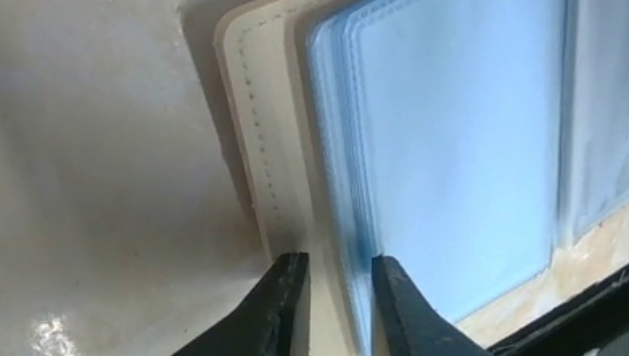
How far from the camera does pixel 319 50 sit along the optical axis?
12.3cm

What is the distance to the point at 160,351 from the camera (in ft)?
0.475

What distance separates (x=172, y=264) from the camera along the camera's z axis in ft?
0.448

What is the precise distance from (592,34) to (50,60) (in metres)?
0.120

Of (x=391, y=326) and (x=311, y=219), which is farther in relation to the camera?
(x=311, y=219)

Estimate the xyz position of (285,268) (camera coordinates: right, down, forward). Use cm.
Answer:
(-0.5, 1.7, 13.1)

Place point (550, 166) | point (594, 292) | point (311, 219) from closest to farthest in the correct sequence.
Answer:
1. point (311, 219)
2. point (550, 166)
3. point (594, 292)

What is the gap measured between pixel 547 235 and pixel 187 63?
0.114m

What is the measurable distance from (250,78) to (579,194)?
10.7 cm

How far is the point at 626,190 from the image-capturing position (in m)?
0.201

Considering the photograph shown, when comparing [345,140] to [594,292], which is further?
[594,292]

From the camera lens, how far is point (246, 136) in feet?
0.423

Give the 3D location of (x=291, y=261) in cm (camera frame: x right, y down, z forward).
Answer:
(-0.4, 1.6, 13.6)

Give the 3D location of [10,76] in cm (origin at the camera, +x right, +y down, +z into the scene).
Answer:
(-4.6, -1.5, 10.6)

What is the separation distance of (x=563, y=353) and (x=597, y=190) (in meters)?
0.083

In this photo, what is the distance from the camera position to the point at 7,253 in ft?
0.385

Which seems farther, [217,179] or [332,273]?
[332,273]

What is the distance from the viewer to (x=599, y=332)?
0.256m

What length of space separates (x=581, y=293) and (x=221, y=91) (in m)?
0.171

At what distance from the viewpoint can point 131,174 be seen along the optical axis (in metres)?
0.123

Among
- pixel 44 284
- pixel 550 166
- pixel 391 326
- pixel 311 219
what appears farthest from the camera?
pixel 550 166

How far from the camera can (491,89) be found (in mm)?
151

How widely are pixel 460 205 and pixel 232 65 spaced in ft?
0.223
